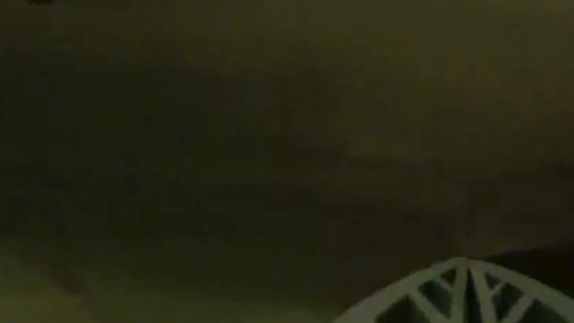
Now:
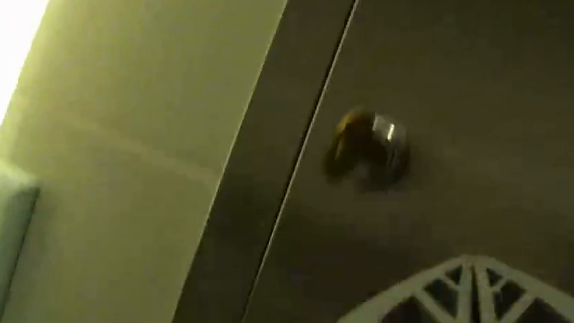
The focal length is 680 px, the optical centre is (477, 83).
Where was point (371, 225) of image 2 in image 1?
[35, 42]
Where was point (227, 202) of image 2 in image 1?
out of view
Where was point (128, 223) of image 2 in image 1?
out of view
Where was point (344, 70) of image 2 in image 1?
out of view
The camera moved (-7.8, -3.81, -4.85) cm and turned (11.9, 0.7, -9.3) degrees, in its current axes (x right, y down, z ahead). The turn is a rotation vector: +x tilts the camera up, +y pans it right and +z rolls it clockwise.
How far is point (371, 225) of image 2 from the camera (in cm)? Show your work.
Match in image 1: (35, 42)
Lens distortion: too large to triangulate
Depth ≈ 20.7 cm
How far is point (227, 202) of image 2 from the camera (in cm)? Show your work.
Match in image 1: out of view, so can't triangulate
Depth ≈ 22.1 cm
